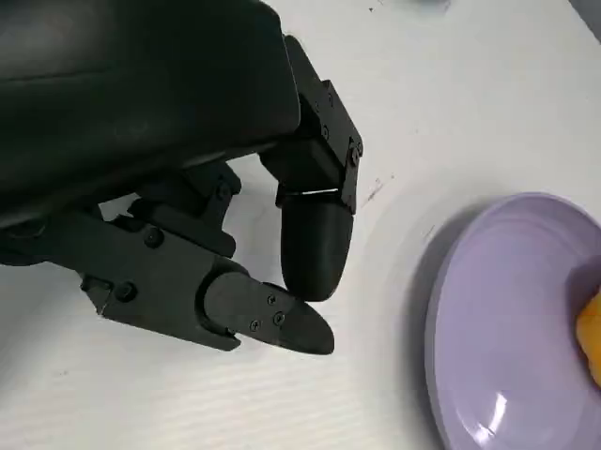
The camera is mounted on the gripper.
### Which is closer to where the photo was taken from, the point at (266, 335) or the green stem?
no green stem in this image

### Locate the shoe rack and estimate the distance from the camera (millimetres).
not visible

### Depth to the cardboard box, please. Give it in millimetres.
not visible

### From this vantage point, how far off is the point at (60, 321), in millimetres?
149

